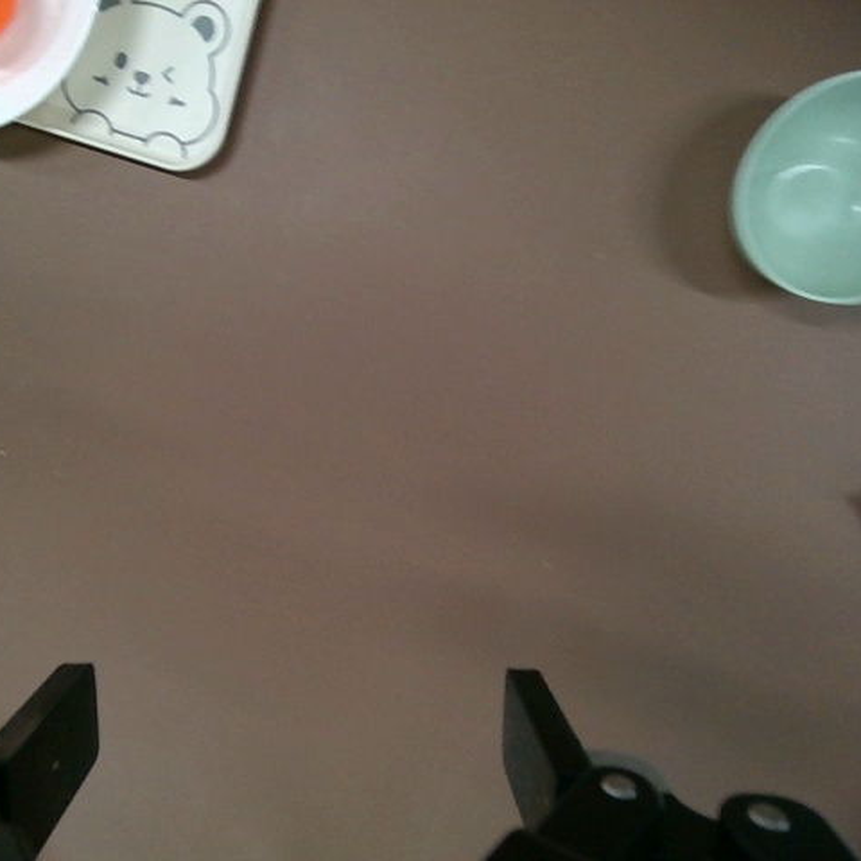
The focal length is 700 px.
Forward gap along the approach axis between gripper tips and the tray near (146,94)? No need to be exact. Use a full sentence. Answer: The gripper's remaining advance to be level with the tray near (146,94) is 34 centimetres.
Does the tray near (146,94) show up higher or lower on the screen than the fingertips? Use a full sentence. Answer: In the camera image, the tray near (146,94) appears higher than the fingertips.
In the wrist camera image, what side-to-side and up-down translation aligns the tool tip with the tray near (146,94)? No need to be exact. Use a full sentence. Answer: The planar move that aligns the end effector with the tray near (146,94) is 13 centimetres to the left and 26 centimetres up.
